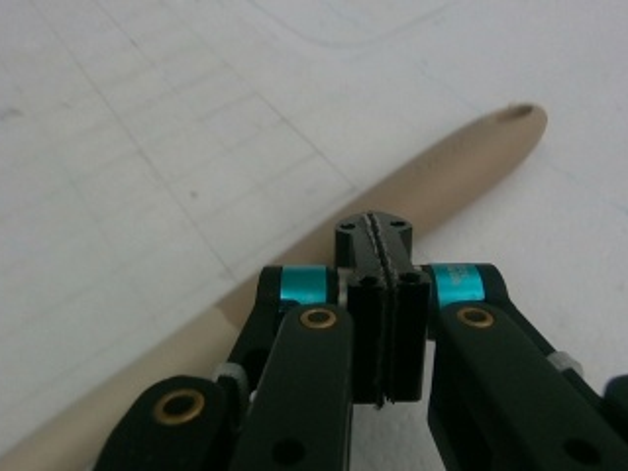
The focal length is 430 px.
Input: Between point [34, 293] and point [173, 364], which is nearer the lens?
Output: point [173, 364]
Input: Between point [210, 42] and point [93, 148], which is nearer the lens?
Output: point [93, 148]
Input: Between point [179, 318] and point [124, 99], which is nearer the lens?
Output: point [179, 318]
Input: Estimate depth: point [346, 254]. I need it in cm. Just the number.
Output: 9.1
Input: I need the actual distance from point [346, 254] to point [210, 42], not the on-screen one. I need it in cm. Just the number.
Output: 13.4
